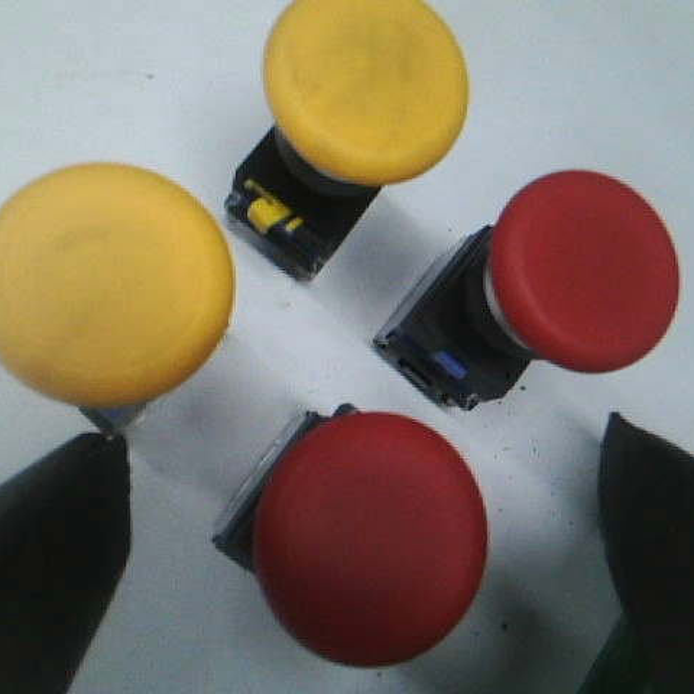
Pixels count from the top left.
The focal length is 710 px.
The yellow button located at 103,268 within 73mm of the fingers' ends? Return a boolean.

True

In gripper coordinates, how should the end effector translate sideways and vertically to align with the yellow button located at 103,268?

Left: 40mm; up: 41mm.

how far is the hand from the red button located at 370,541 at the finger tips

5mm.

